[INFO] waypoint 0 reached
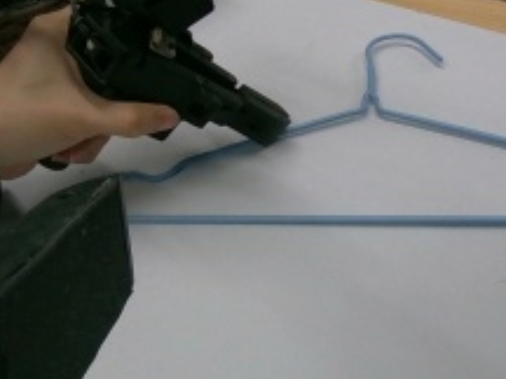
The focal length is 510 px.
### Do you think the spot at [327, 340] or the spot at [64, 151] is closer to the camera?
The spot at [327, 340]

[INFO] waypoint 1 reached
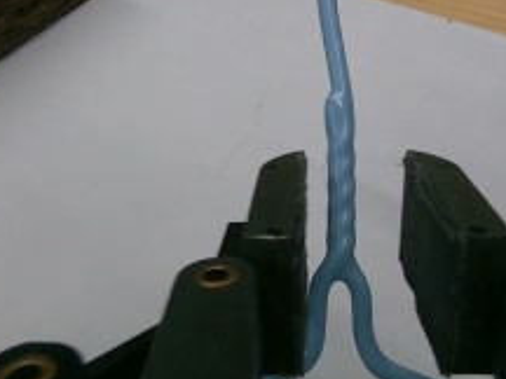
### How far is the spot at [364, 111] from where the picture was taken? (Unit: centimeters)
22.3 cm

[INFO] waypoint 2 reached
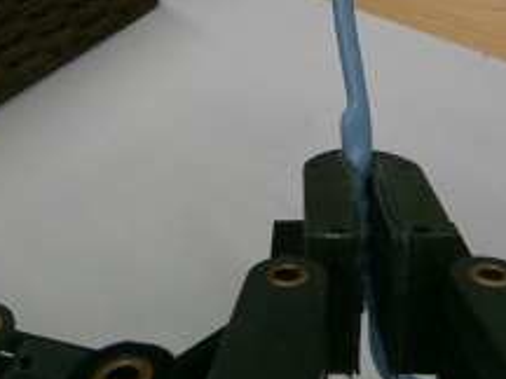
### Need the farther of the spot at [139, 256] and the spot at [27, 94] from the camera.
The spot at [27, 94]

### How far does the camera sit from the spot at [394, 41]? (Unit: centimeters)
28.6 cm

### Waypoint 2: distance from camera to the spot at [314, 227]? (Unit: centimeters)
7.8 cm

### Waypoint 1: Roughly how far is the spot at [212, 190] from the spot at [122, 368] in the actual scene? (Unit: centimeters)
15.0 cm

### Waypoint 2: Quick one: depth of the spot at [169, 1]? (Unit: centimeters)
37.0 cm

